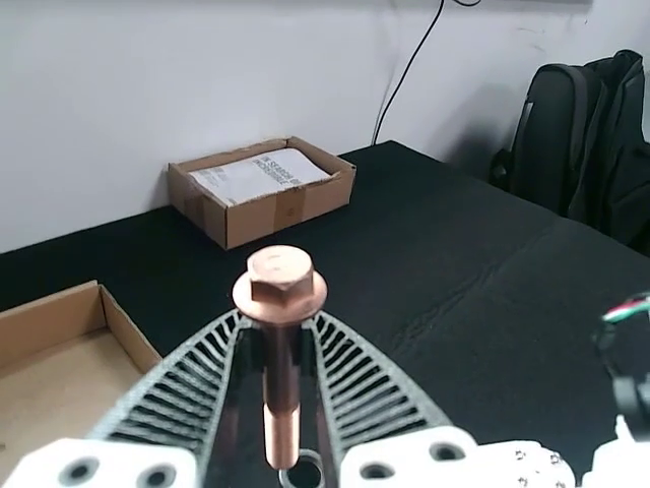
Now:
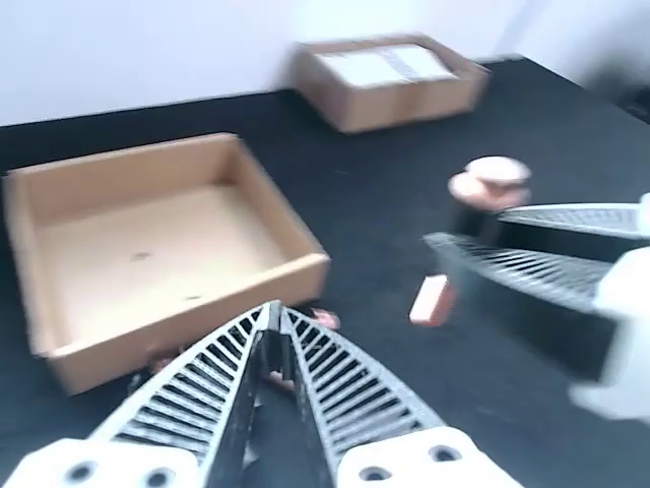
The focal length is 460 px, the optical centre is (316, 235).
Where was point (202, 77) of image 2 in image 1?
[66, 211]
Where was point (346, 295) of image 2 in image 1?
hidden
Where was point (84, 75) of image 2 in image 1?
out of view
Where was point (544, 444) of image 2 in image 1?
out of view
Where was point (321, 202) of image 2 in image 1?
hidden
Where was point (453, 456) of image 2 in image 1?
on the gripper
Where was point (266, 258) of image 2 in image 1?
hidden
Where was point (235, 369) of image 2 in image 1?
on the gripper
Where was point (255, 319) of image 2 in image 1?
moved
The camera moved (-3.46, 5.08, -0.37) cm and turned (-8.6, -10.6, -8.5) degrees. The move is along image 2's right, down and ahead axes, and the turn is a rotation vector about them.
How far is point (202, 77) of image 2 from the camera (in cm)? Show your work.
Same point in image 1: (66, 211)
Lens distortion: small
Corrected for the turn = (66, 211) rotated by (8.6, 10.6, 8.5) degrees = (173, 116)
Disparity in y = 116 - 77 = 39 px
Pixels from centre = 116 - 235 = -119 px
Depth = (focal length * move down - pixels from centre * move ahead) / disparity = (460 * 5.08 - (-119) * (-0.37)) / 39 = (2336.8 - 44.03) / 39 = 2292.77 / 39 = 58.8 cm
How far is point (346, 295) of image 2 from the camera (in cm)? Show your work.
Same point in image 1: hidden, so can't triangulate
Depth ~ 39.7 cm
